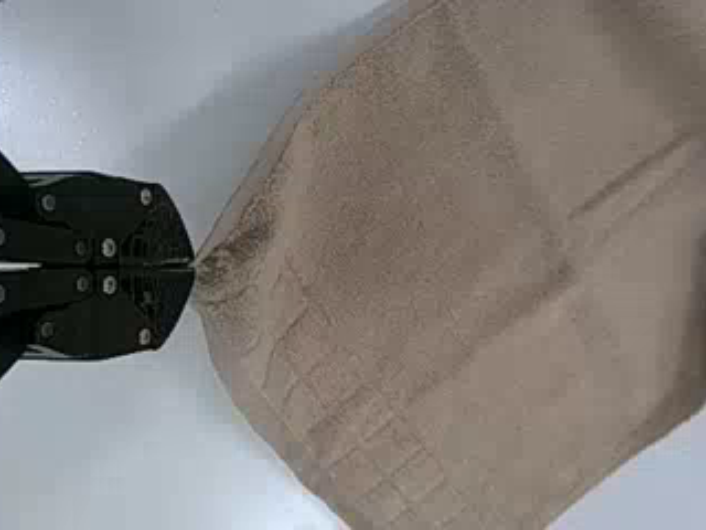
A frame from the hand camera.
I'd like to know the distance between pixel (420, 89) and pixel (572, 480). Measure in inches. 12.8
I'd like to know the distance between pixel (468, 71) and pixel (204, 171). Measure in inches. 6.9
I'd like to know the distance between pixel (702, 376) and pixel (499, 219). Measure in inches. 9.2
Pixel (572, 480) vs pixel (204, 171), which is nearer the lens? pixel (204, 171)
Depth ordering question: pixel (468, 71) in front of pixel (702, 376) relative to the camera? Yes or no? yes
